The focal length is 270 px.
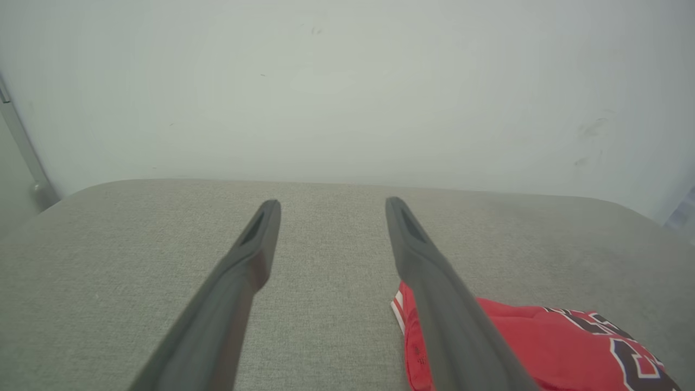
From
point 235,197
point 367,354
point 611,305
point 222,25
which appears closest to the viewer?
point 367,354

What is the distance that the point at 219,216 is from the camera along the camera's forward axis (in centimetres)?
37.1

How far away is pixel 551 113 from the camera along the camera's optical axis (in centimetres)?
65.1

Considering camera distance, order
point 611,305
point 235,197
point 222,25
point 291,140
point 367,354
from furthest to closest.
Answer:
point 291,140 > point 222,25 > point 235,197 > point 611,305 > point 367,354

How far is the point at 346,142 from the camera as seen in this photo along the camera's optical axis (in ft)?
2.12

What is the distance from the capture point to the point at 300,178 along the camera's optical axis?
2.229 ft

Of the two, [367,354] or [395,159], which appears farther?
[395,159]

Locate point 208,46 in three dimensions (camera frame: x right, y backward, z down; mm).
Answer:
(-278, -532, -280)

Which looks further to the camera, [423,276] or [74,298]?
[74,298]

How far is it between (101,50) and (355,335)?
2.325 feet

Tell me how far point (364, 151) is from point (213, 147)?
1.186 ft

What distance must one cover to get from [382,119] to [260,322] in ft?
1.66

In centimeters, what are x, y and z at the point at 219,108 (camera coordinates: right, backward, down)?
(-28.2, -58.8, -17.1)

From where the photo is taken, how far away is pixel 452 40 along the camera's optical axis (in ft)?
1.83

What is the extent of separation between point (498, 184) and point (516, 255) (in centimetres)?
44.9

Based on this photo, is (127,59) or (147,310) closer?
(147,310)

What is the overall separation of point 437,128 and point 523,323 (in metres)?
0.51

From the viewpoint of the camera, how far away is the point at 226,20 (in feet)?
1.68

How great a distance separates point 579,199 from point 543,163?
21.8 cm

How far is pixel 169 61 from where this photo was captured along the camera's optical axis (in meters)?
0.54

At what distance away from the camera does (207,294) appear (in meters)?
0.06

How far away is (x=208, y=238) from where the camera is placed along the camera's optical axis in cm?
32.7

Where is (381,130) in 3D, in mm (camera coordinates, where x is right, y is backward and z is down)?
(86, -638, -131)
